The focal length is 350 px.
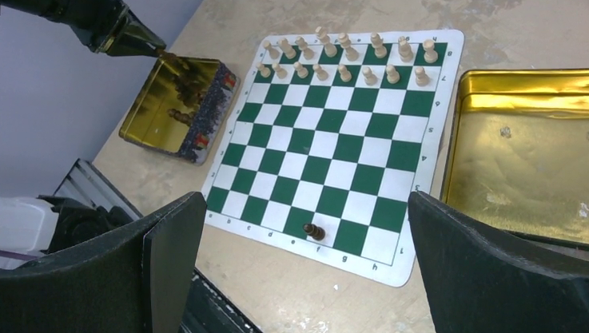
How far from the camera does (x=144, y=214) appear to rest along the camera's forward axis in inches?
23.50

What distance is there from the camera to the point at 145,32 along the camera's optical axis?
485 millimetres

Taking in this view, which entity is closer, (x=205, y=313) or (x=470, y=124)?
(x=470, y=124)

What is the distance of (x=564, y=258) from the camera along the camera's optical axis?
7.5 centimetres

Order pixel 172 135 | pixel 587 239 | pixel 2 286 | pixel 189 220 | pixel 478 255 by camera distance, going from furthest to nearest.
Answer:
1. pixel 172 135
2. pixel 587 239
3. pixel 189 220
4. pixel 478 255
5. pixel 2 286

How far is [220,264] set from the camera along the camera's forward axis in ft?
1.60

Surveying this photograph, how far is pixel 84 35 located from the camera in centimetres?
45.7

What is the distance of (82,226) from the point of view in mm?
463

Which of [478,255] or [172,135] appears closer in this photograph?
[478,255]

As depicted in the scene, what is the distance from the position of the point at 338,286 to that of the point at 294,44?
1.263 feet

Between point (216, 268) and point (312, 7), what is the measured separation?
17.62 inches

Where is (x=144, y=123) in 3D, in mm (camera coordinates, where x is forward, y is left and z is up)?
(650, 277, 80)

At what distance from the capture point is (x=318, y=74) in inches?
20.27

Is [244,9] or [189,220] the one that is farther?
[244,9]

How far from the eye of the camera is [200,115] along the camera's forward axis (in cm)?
54.5

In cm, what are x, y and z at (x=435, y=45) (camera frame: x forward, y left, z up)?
(44.9, -18.8, 16.0)

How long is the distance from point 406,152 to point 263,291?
0.25 metres

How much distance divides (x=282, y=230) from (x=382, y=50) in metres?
0.28

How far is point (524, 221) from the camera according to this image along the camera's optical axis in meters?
0.33

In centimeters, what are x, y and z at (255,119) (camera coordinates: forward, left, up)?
(55.3, 6.1, 7.5)

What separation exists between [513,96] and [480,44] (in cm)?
9.3

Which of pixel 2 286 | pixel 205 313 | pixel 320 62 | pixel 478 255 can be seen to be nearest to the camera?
pixel 2 286

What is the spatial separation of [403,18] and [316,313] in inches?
16.35
